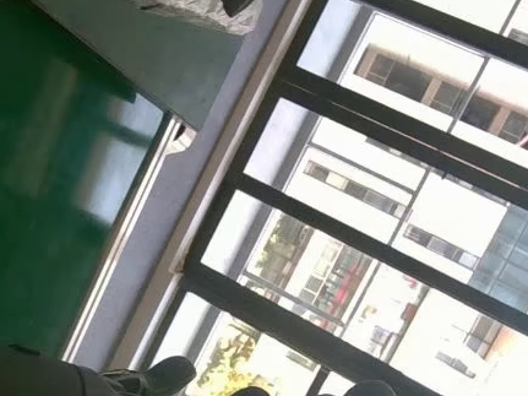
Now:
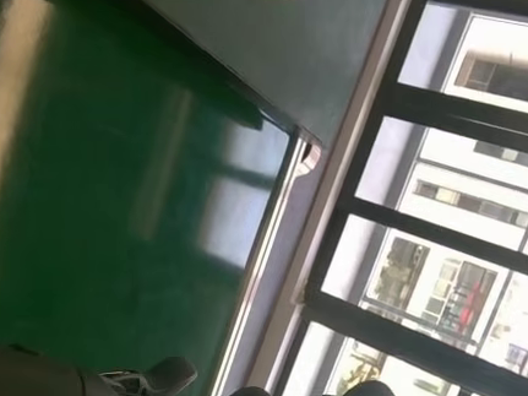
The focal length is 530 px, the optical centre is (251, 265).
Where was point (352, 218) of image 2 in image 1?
[238, 194]
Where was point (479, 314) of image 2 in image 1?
[352, 295]
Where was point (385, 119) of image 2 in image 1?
[280, 100]
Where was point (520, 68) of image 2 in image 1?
[415, 69]
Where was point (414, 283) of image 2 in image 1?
[297, 261]
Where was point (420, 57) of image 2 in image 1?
[324, 42]
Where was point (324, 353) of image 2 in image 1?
[200, 323]
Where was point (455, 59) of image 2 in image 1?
[354, 51]
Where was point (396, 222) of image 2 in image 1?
[280, 203]
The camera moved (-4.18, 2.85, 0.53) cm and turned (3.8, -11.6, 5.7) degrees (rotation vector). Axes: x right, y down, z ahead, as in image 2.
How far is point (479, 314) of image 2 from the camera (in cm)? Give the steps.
Same point in image 1: (352, 295)
Lens distortion: small
With the camera's turn undone = (352, 295) rotated by (-3.8, 11.6, -5.7) degrees = (475, 317)
Disparity in x = 475 − 479 = -4 px, too small to triangulate
Estimated depth ≈ 231.1 cm
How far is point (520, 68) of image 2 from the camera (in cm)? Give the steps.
Same point in image 1: (415, 69)
Lens distortion: small
With the camera's turn undone = (415, 69) rotated by (-3.8, 11.6, -5.7) degrees = (516, 72)
Disparity in x = 516 − 520 = -4 px, too small to triangulate
Estimated depth ≈ 229.5 cm
